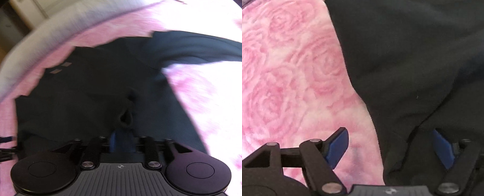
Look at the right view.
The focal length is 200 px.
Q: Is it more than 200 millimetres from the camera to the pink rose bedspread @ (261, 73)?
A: yes
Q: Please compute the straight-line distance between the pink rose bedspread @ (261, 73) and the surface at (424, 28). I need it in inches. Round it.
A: Somewhere around 9 inches.
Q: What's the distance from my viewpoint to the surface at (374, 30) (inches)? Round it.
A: 7 inches, roughly.
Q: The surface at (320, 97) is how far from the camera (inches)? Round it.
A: Around 9 inches.
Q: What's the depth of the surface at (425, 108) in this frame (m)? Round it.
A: Looks like 0.16 metres.
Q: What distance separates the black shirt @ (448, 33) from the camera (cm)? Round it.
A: Somewhere near 17 centimetres.
